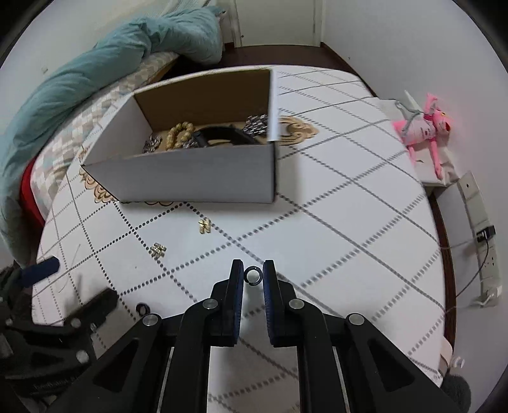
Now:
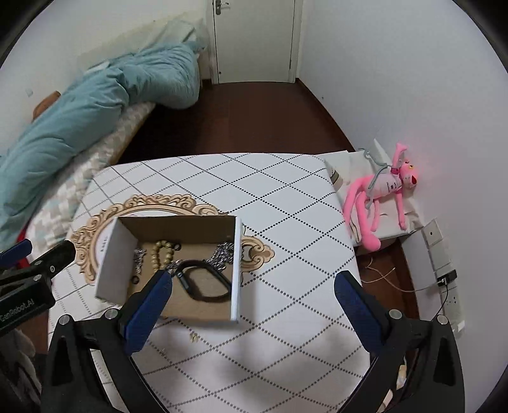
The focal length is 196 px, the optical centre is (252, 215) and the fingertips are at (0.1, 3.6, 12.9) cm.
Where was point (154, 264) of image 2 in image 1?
[169, 143]
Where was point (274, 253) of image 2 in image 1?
[317, 130]
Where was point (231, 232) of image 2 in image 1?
[264, 100]
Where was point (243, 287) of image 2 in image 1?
[281, 160]
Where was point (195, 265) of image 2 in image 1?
[220, 136]
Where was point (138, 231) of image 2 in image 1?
[153, 117]
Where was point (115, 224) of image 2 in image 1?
[126, 101]
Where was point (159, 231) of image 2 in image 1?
[178, 112]
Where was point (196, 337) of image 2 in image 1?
[208, 225]
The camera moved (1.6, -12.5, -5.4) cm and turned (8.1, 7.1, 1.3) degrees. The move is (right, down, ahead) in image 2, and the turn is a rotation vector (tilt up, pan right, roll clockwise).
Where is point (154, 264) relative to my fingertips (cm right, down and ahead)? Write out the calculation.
Match in image 1: (169, 143)
Lens distortion: too large to triangulate
Depth by eye ≈ 25.5 cm
Right of the camera ≈ -14.4 cm
Down from the camera ≈ 7.0 cm
From the fingertips = (right, down, depth) − fingertips = (-14.4, 7.0, 25.5) − (0.1, 3.6, 12.9) = (-14.5, 3.4, 12.6) cm
If I closed now, would that point be between the fingertips? no
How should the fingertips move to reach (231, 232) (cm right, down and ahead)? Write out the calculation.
Match in image 1: (264, 100)
Lens distortion: too large to triangulate
Depth by eye ≈ 26.1 cm
Right of the camera = (x − centre x) × depth / focal length = (231 − 252) × 26.1 / 196 = -2.8 cm
Down from the camera = (y − centre y) × depth / focal length = (232 − 215) × 26.1 / 196 = 2.3 cm
From the fingertips = (right, down, depth) − fingertips = (-2.8, 2.3, 26.1) − (0.1, 3.6, 12.9) = (-2.9, -1.3, 13.2) cm
If I closed now, would that point be between the fingertips? no
